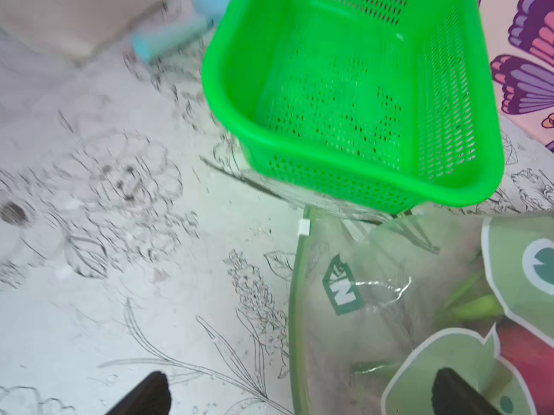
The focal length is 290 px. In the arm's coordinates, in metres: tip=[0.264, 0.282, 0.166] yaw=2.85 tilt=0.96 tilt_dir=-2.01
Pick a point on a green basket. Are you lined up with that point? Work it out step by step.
Green basket: at (346, 74)
Where the gripper would land if lowered straight down: (260, 387)
Error right in the picture ≈ 0.090 m
Error up in the picture ≈ 0.355 m
Picture right, in the arm's axes = (cos(yaw), sin(yaw)) = (cos(2.85), sin(2.85)) = (-0.958, 0.287)
Picture up, in the arm's axes = (-sin(yaw), cos(yaw)) = (-0.287, -0.958)
Move = error right · picture right + error up · picture up = 0.090 · (-0.958, 0.287) + 0.355 · (-0.287, -0.958) = (-0.188, -0.314) m
Target = tip + move = (0.264, 0.282) + (-0.188, -0.314) = (0.076, -0.032) m
Length of the move = √((-0.188)² + (-0.314)²) = 0.366 m
Lined up (within 0.02 m)? 0.366 ≥ 0.02, so no
